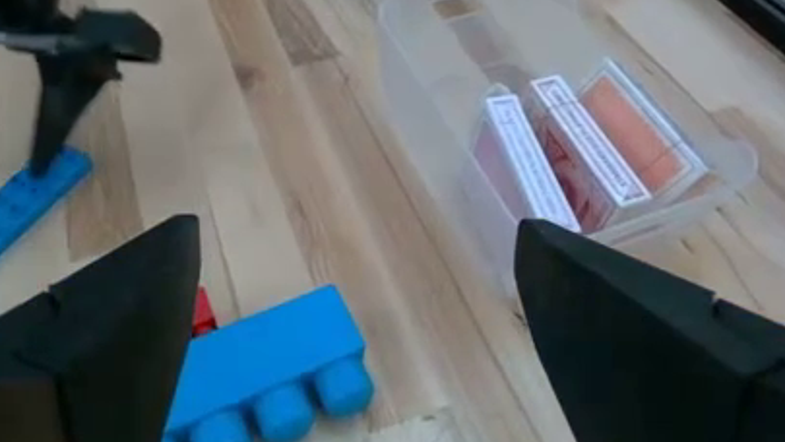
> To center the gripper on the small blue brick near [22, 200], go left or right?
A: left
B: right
A
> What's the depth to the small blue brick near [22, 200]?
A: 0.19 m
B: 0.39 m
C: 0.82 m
B
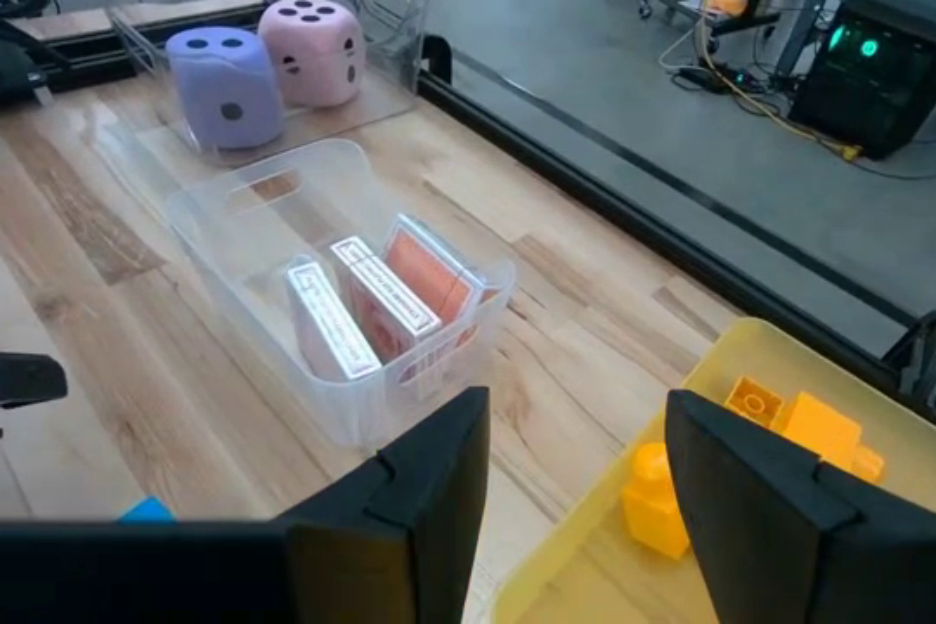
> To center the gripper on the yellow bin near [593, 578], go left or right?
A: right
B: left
A
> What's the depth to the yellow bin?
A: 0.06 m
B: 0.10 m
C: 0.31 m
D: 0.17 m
C
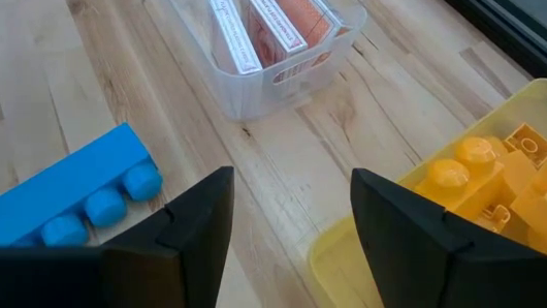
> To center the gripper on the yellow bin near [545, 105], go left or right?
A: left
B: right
B
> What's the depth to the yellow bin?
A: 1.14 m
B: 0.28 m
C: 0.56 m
B
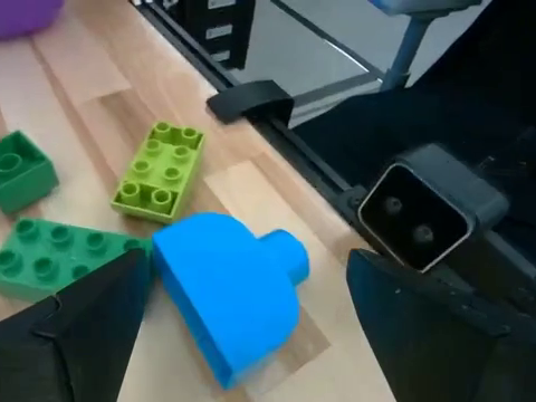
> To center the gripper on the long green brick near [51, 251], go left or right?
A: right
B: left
B
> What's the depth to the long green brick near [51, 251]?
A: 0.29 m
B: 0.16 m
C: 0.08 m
B
